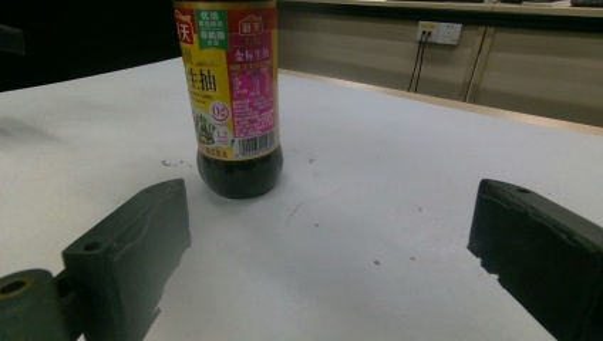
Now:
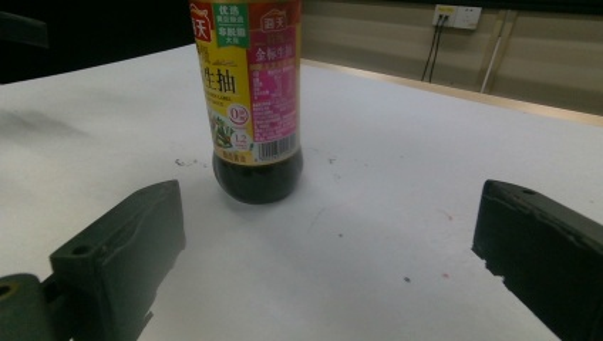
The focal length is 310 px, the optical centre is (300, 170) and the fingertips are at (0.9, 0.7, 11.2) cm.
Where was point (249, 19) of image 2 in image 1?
[228, 23]
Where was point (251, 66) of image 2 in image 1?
[230, 66]
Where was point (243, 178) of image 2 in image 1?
[226, 174]
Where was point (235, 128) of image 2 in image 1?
[217, 125]
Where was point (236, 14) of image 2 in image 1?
[216, 19]
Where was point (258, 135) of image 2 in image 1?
[238, 131]
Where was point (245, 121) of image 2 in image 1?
[226, 118]
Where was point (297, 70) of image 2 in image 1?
[275, 71]
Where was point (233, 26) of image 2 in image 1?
[214, 30]
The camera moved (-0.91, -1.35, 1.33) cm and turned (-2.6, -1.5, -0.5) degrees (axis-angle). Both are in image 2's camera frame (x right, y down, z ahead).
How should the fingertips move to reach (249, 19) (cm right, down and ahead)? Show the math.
Match in image 1: (228, 23)
Lens distortion: small
With the camera's turn undone = (228, 23) rotated by (2.6, 1.5, 0.5) degrees = (236, 6)
Shift in x = 236 - 249 = -13 px
Pixels from centre = 236 - 300 = -64 px
Depth = (focal length * move right - pixels from centre * move ahead) / shift = (310 * (-0.91) - (-64) * 1.33) / (-13) = (-282.1 - (-85.12)) / (-13) = -196.98 / (-13) = 15.2 cm
Right of the camera = (x - centre x) * depth / focal length = (249 - 300) * 15.2 / 310 = -2.5 cm
Down from the camera = (y - centre y) * depth / focal length = (19 - 170) * 15.2 / 310 = -7.4 cm
From the fingertips = (right, down, depth) - fingertips = (-2.5, -7.4, 15.2) - (0.9, 0.7, 11.2) = (-3.4, -8.1, 4.0) cm
Is that point where the fingertips would close? no
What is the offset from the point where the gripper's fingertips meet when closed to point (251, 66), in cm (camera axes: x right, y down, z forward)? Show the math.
Match in image 1: (230, 66)
Lens distortion: small
With the camera's turn undone = (230, 66) rotated by (2.6, 1.5, 0.5) degrees = (238, 50)
Shift in y = 50 - 66 = -16 px
Pixels from centre = 50 - 170 = -120 px
Depth = (focal length * move down - pixels from centre * move ahead) / shift = (310 * (-1.35) - (-120) * 1.33) / (-16) = (-418.5 - (-159.6)) / (-16) = -258.9 / (-16) = 16.2 cm
Right of the camera = (x - centre x) * depth / focal length = (251 - 300) * 16.2 / 310 = -2.6 cm
Down from the camera = (y - centre y) * depth / focal length = (66 - 170) * 16.2 / 310 = -5.4 cm
From the fingertips = (right, down, depth) - fingertips = (-2.6, -5.4, 16.2) - (0.9, 0.7, 11.2) = (-3.5, -6.1, 5.0) cm
Is that point where the fingertips would close? no
